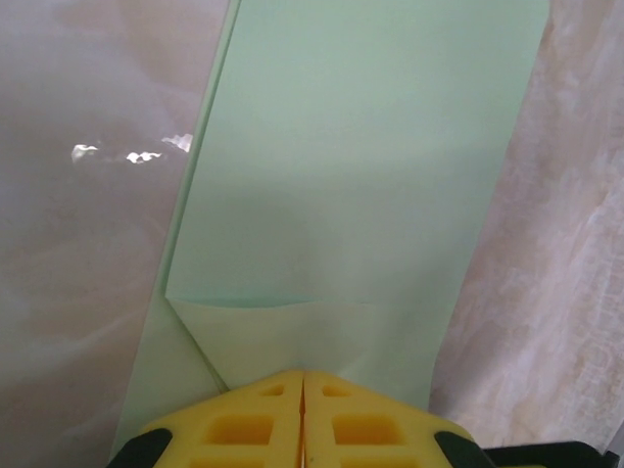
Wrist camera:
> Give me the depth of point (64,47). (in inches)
2.0 inches
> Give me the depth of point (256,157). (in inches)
2.9 inches
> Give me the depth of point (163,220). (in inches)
2.5 inches
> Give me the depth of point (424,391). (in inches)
5.2 inches
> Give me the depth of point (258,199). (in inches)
2.9 inches
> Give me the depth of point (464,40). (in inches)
4.2 inches
